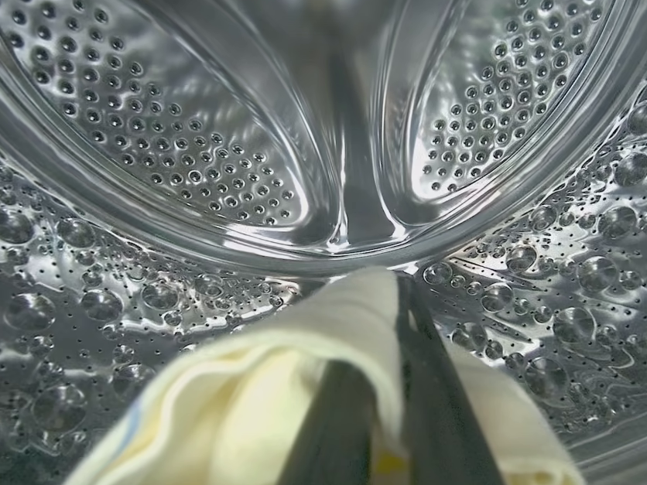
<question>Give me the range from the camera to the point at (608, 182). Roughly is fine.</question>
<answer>about 0.24 metres</answer>
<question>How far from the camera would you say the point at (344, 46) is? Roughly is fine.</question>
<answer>about 0.26 metres</answer>
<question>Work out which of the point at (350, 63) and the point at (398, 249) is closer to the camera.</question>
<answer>the point at (350, 63)</answer>
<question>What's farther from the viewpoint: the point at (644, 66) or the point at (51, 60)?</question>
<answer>the point at (51, 60)</answer>
